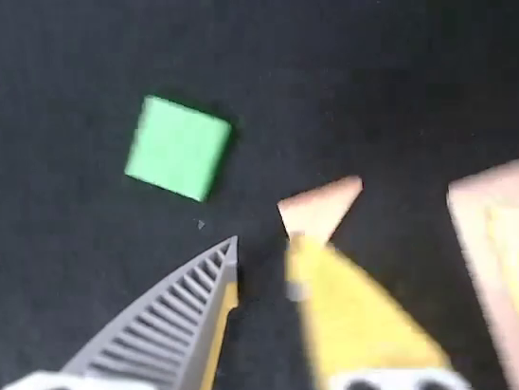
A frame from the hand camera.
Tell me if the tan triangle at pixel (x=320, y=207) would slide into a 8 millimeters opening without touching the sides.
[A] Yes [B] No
B
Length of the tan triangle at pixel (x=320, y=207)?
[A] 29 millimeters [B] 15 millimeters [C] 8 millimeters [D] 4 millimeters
A
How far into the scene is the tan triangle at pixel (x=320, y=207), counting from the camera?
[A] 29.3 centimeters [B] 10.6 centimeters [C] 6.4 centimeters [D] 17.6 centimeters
D
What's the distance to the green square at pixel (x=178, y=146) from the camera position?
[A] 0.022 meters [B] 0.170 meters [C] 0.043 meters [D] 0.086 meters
B
